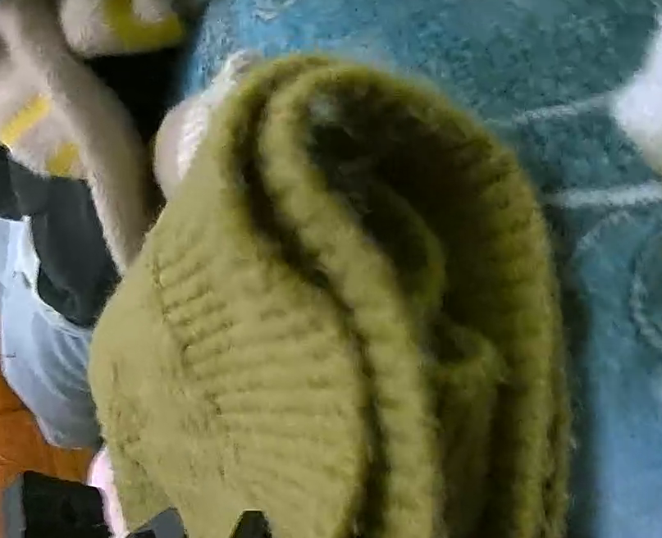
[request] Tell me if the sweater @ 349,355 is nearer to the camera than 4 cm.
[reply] no
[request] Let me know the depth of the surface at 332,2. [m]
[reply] 0.142 m
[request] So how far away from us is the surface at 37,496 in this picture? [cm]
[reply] 27.2 cm
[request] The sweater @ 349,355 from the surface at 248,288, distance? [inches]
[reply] 1.0 in
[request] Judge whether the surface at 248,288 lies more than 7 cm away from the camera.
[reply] yes
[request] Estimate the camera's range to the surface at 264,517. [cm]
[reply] 10.8 cm
